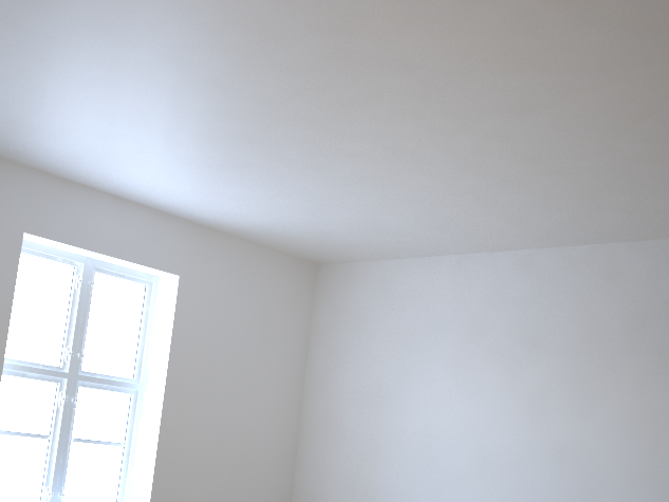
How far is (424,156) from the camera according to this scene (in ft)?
15.2

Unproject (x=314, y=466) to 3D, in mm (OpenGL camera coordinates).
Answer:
(-150, -1623, -6960)

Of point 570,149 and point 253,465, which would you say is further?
point 253,465

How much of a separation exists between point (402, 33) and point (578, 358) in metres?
3.10

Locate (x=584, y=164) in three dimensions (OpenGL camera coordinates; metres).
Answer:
(1.18, 0.40, -4.51)

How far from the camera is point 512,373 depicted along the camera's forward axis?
20.0 feet

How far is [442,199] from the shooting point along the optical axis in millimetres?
5307

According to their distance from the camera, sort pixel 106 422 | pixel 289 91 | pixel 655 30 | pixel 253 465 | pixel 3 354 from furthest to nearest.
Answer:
pixel 253 465 → pixel 106 422 → pixel 3 354 → pixel 289 91 → pixel 655 30

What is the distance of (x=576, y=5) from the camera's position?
3070 millimetres

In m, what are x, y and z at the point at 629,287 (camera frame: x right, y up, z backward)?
(1.77, -0.23, -5.72)

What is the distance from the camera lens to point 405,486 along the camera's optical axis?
6.40 metres

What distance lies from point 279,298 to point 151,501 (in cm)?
184

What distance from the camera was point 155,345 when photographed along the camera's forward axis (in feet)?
20.8

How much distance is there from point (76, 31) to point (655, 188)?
2869 millimetres

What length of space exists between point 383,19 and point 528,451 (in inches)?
137

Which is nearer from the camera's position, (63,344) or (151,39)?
(151,39)

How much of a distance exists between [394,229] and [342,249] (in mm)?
804

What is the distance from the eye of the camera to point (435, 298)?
6.61 m

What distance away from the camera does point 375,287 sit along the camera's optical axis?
6988 mm

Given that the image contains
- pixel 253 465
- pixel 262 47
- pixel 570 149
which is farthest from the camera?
pixel 253 465

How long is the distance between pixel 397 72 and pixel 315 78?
0.35 m

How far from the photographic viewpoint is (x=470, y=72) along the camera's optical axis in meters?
3.63

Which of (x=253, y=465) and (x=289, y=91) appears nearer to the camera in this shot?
(x=289, y=91)
